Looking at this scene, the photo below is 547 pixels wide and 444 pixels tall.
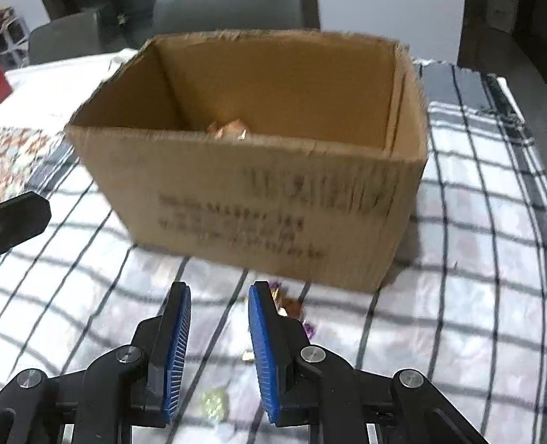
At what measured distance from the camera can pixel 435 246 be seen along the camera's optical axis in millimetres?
288

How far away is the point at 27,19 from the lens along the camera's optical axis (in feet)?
4.568

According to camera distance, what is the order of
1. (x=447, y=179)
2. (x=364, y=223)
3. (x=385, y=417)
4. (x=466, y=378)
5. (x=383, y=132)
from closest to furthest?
(x=385, y=417), (x=364, y=223), (x=466, y=378), (x=383, y=132), (x=447, y=179)

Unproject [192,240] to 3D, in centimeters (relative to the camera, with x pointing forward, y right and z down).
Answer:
(26.5, -6.5, 1.5)

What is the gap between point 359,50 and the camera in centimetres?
24.0

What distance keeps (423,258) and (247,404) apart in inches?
7.62

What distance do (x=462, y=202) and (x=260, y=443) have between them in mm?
294

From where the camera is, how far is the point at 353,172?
0.158 metres

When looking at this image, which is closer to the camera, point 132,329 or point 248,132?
point 132,329

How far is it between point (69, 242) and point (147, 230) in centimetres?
12.9

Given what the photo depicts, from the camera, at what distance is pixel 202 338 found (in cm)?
25.6

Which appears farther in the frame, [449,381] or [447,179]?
[447,179]

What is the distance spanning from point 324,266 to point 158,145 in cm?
14.5

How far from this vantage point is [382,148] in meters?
0.315

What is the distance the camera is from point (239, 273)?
290 mm

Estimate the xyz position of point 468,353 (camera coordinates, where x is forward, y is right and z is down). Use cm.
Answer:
(22.4, 16.4, 10.9)

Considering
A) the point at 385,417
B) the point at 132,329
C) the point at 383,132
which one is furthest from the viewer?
the point at 383,132

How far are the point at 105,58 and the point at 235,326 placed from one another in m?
0.722

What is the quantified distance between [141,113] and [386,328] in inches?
11.34

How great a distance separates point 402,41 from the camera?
1.139 metres

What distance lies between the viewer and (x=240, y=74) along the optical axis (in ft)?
0.942

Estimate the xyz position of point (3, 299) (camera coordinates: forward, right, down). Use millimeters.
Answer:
(279, -302, 97)

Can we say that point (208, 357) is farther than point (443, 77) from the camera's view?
No
